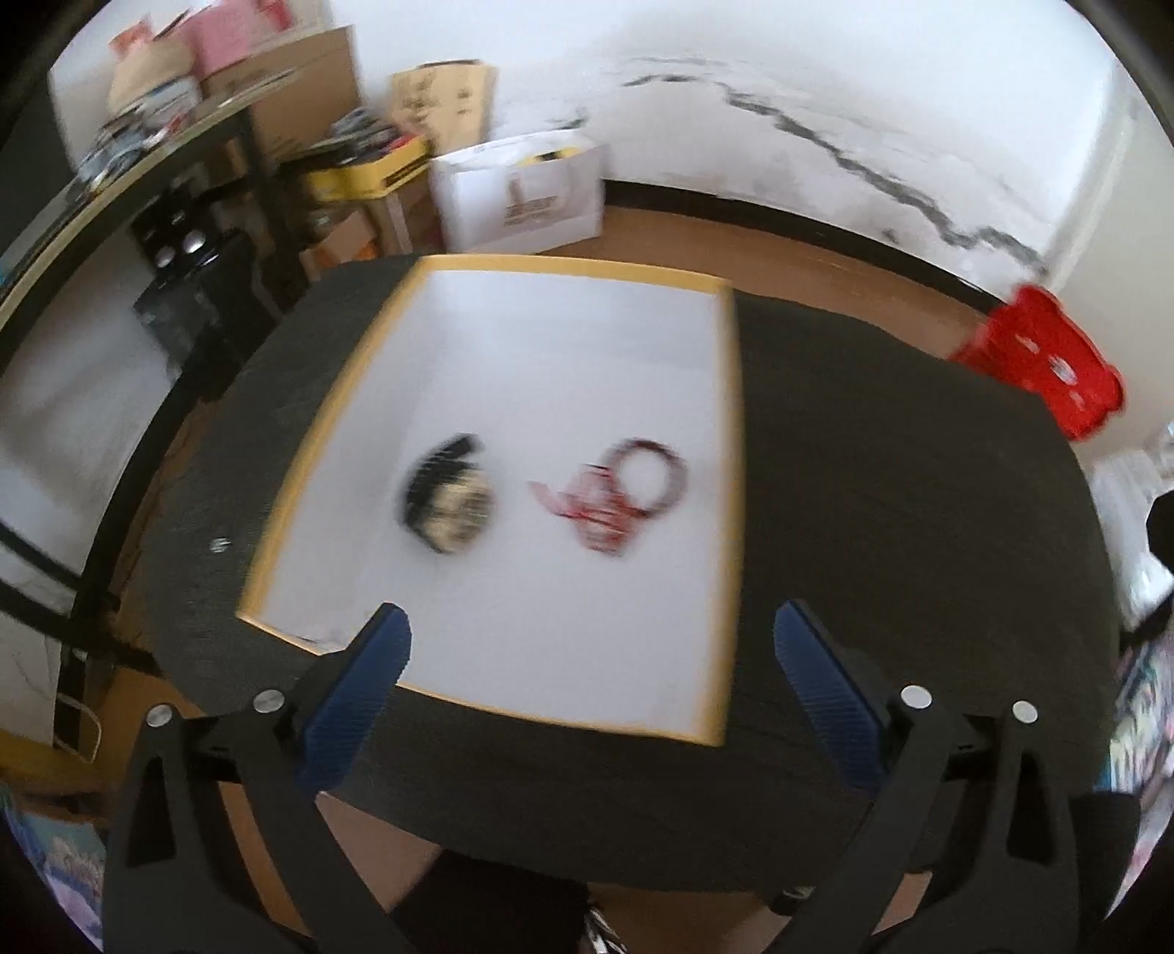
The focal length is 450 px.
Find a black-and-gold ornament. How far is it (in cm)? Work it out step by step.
Pixel: (446, 503)
Edges: (416, 536), (479, 466)
Apparent span = sqrt((479 - 416)**2 + (536 - 466)**2) = 94 px
Actual span ~ 6.4 cm
Depth = focal length * actual span / apparent span = 450 * 6.4 / 94 = 30.6 cm
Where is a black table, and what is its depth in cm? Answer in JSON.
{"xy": [918, 514], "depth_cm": 32.9}
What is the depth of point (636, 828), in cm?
21.7
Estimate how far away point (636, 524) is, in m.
0.322
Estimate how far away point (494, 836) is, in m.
0.212
